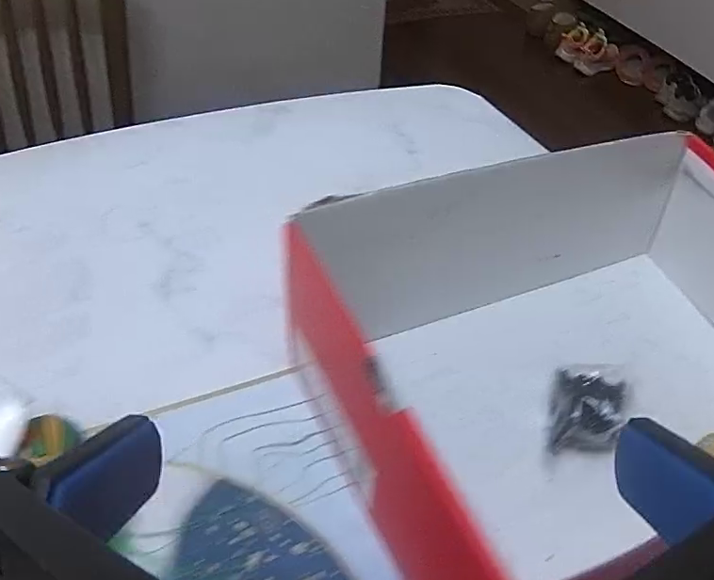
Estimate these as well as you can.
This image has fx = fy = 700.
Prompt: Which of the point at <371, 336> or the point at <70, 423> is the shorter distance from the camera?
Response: the point at <70, 423>

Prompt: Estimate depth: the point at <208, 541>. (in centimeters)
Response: 32.9 cm

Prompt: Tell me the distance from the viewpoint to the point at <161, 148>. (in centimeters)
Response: 56.1 cm

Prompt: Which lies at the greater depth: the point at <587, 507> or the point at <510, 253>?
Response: the point at <510, 253>

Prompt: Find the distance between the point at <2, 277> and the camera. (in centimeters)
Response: 44.9 cm

